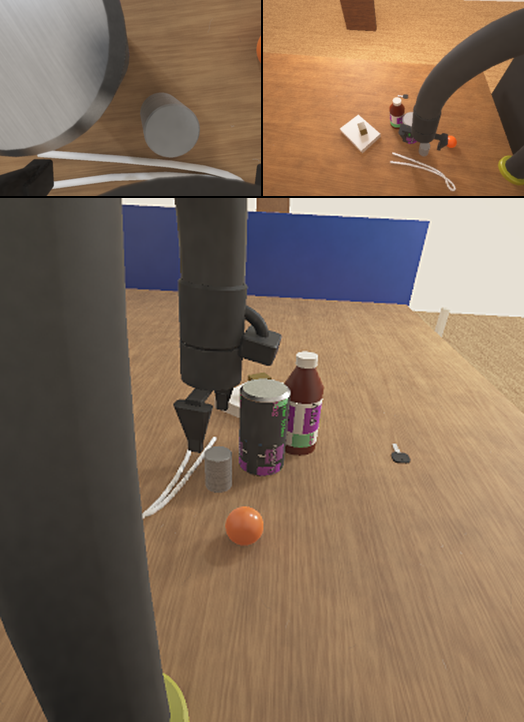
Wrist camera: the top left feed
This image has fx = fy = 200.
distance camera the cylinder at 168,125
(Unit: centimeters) Its depth is about 12.7 cm.
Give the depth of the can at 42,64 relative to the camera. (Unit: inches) 2.0 in or so.
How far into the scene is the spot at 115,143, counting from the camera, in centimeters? Close to 18.4 cm.
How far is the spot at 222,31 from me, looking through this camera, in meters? Approximately 0.168 m.
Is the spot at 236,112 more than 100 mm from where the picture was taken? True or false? true
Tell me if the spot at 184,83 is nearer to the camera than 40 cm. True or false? true
